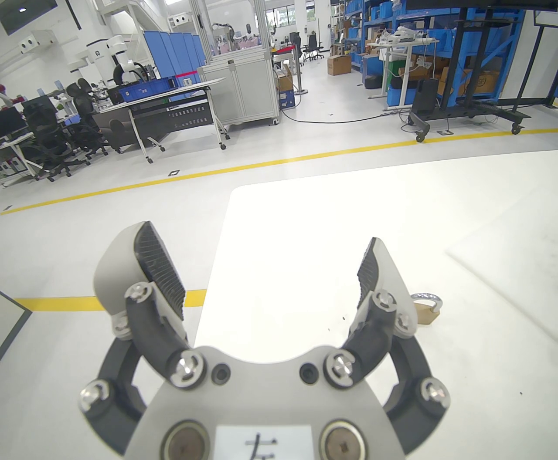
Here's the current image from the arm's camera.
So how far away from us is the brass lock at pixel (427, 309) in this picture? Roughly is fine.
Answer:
0.2 metres
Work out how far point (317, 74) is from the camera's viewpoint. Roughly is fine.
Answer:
6.0 metres
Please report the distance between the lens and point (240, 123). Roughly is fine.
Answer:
3.4 metres
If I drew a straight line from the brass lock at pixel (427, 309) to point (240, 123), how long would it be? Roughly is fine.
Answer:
3.7 metres
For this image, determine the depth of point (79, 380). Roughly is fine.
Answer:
1.0 metres
